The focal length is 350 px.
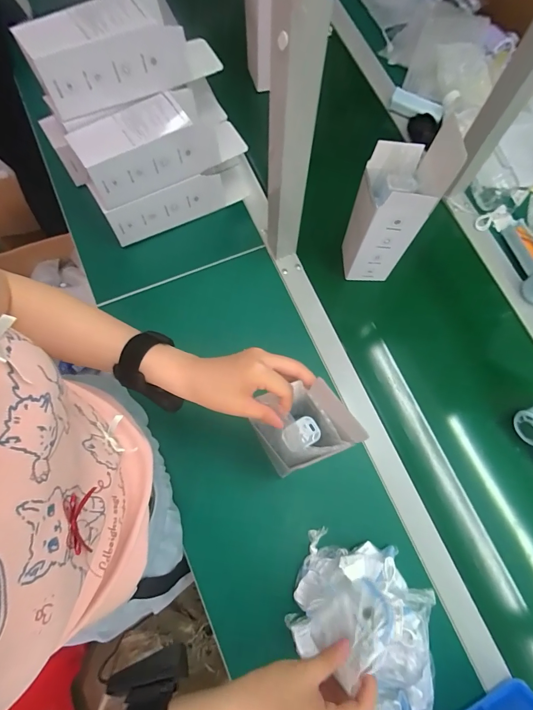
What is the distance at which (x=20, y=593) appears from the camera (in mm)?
171

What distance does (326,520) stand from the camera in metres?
0.485

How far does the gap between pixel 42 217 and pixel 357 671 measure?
53.34 inches

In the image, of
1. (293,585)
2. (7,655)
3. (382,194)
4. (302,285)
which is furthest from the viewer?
(302,285)

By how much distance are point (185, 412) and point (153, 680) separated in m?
0.293

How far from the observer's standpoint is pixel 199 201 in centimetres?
62.6

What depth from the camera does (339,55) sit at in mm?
788

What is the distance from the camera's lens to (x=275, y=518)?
0.493 metres

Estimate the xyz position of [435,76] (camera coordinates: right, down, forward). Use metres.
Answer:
(0.325, -0.524, 0.712)

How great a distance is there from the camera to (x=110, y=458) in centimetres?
30.3

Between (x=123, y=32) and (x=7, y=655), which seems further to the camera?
(x=123, y=32)

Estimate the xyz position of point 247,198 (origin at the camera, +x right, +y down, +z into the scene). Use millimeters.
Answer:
(-32, -286, 692)

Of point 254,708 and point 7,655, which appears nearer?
point 7,655

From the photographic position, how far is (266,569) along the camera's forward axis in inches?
18.46

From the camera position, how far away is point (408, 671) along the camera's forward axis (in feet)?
1.225

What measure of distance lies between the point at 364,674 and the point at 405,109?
88.9 cm

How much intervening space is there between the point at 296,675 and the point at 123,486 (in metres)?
0.229

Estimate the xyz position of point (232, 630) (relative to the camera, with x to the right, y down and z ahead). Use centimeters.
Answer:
(-4.4, 36.3, 43.6)

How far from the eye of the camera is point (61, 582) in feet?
0.639

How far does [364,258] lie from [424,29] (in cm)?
55.1

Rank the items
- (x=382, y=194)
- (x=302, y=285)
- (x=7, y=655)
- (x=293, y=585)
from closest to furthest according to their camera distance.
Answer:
(x=7, y=655), (x=293, y=585), (x=382, y=194), (x=302, y=285)

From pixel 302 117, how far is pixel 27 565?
0.527 metres
